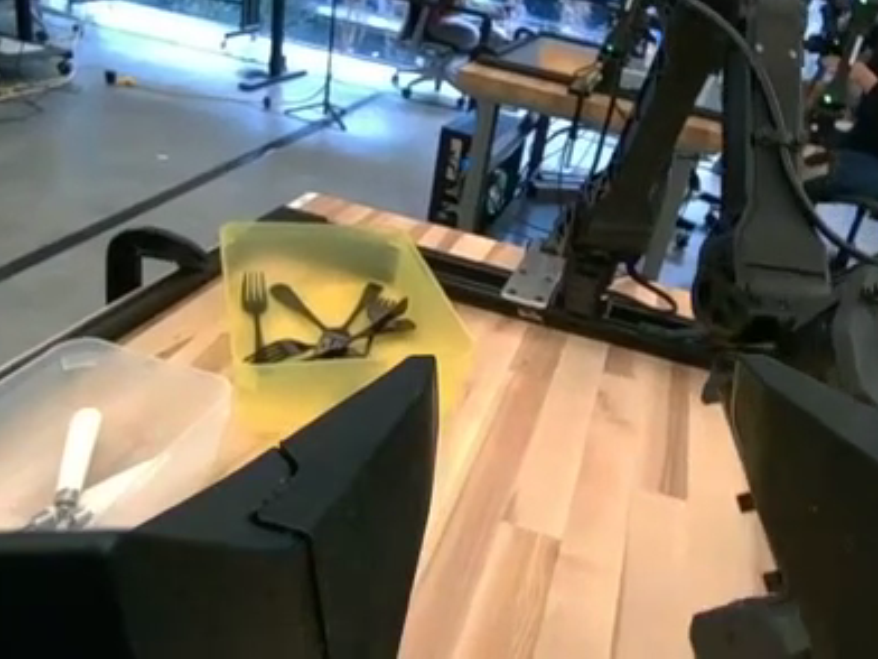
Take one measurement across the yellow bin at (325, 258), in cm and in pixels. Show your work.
Real size ≈ 20.1 cm
Edge pixels: (230, 333), (455, 312)
Size in pixels = √((455 − 230)² + (333 − 312)²) = 226 px
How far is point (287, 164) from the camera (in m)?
3.290
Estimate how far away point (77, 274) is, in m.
2.177
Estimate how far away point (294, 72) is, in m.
4.423
